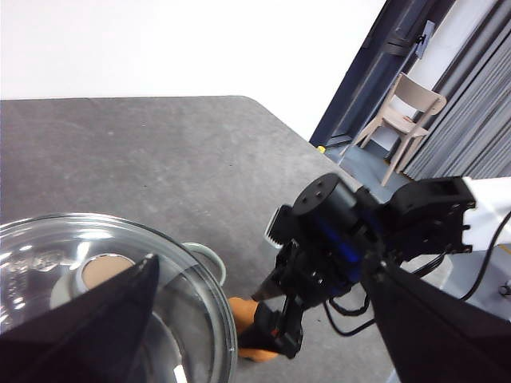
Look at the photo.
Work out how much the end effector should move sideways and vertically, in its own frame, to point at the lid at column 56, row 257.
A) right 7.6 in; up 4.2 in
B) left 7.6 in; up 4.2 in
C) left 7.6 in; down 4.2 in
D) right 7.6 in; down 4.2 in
C)

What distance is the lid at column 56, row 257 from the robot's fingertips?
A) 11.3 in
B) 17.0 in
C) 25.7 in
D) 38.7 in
A)

